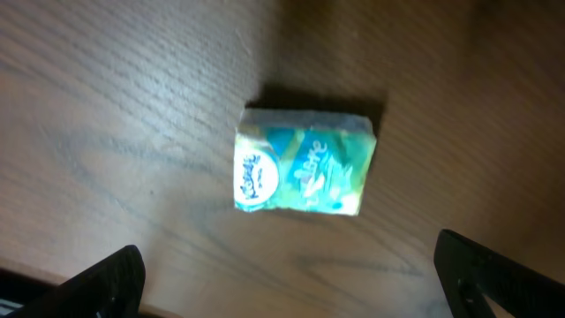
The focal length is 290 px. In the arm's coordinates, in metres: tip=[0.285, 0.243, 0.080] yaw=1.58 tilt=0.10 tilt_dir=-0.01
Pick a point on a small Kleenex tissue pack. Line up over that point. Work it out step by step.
Small Kleenex tissue pack: pixel (305, 149)
Spot straight below the gripper: (280, 169)
Offset right in the picture ≈ 0.012 m
Offset up in the picture ≈ 0.010 m
Picture right, in the arm's axes = (cos(yaw), sin(yaw)) = (cos(1.58), sin(1.58)) = (-0.009, 1.000)
Picture up, in the arm's axes = (-sin(yaw), cos(yaw)) = (-1.000, -0.009)
Move = offset right * picture right + offset up * picture up = 0.012 * (-0.009, 1.000) + 0.010 * (-1.000, -0.009) = (-0.010, 0.012) m
Goal = tip + move = (0.285, 0.243) + (-0.010, 0.012) = (0.275, 0.255) m
Distance to move = sqrt((-0.010)^2 + 0.012^2) = 0.016 m
Lined up before moving (within 0.02 m)? 0.016 < 0.02, so yes
